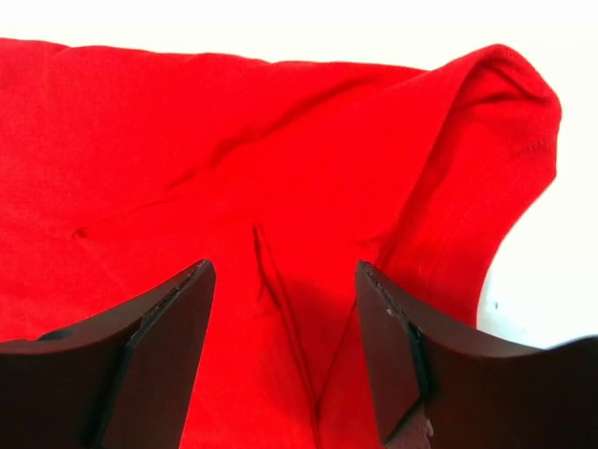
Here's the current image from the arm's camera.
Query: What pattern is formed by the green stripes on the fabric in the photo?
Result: The fabric has no green stripes; it is plain red.
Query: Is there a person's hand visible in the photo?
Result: No, none is visible.
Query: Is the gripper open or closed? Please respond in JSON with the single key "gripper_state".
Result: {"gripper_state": "open"}
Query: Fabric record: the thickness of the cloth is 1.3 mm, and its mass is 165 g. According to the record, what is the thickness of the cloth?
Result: 1.3 mm
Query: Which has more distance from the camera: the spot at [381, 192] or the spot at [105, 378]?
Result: The spot at [381, 192]
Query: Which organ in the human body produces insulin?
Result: The pancreas
